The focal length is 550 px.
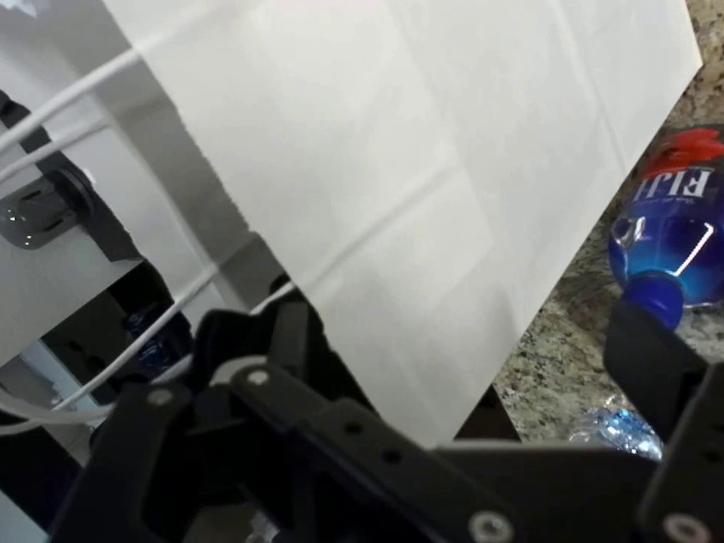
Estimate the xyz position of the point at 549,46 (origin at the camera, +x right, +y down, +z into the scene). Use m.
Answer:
(0.080, -0.096, 0.237)

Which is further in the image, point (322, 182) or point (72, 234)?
point (72, 234)

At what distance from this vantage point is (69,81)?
207 mm

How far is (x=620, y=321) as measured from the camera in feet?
0.50

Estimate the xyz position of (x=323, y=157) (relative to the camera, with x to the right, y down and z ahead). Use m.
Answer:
(-0.012, -0.034, 0.163)

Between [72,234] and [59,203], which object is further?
[72,234]

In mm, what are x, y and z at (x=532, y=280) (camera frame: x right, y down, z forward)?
(71, 4, 231)

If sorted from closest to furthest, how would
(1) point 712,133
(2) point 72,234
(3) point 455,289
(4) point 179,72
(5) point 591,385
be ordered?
(4) point 179,72
(3) point 455,289
(1) point 712,133
(5) point 591,385
(2) point 72,234

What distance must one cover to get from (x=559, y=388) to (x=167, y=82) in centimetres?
41.6

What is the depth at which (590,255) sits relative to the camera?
0.40 metres

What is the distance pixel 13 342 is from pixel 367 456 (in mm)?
1417

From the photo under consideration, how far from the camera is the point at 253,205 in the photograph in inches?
5.97

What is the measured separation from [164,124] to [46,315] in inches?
50.20

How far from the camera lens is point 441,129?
192 millimetres

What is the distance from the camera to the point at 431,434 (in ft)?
0.64

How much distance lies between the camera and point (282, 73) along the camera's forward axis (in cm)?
15.3

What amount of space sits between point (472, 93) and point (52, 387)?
390.1cm

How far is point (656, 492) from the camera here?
0.248 feet

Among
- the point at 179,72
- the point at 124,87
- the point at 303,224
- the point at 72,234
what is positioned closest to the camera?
the point at 179,72

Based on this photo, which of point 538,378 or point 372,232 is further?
point 538,378

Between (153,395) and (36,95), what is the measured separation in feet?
0.49

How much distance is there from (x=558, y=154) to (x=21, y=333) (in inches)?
53.35

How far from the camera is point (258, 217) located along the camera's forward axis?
0.500ft
